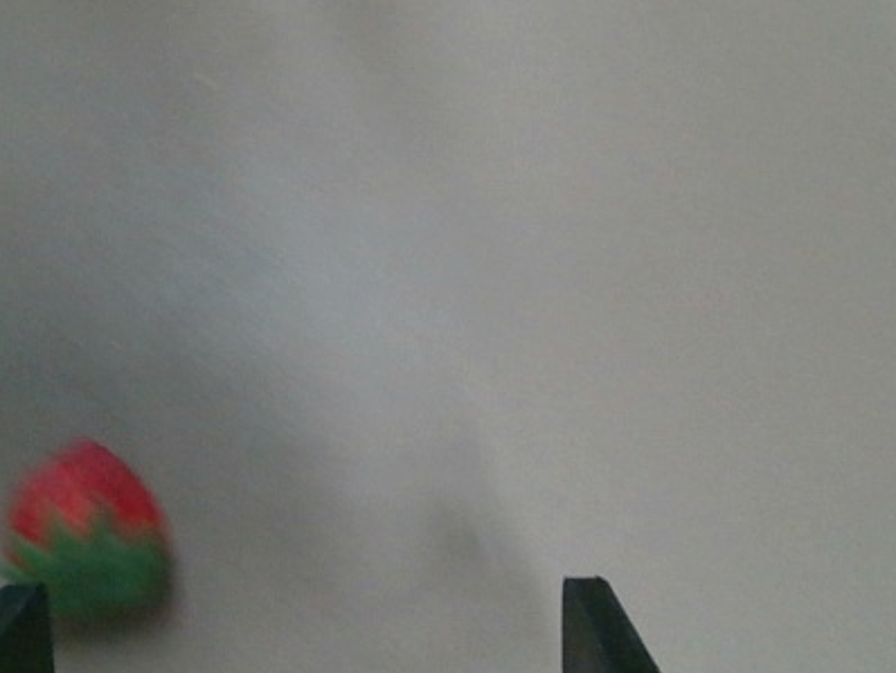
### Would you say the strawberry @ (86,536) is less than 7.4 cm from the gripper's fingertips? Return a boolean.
True

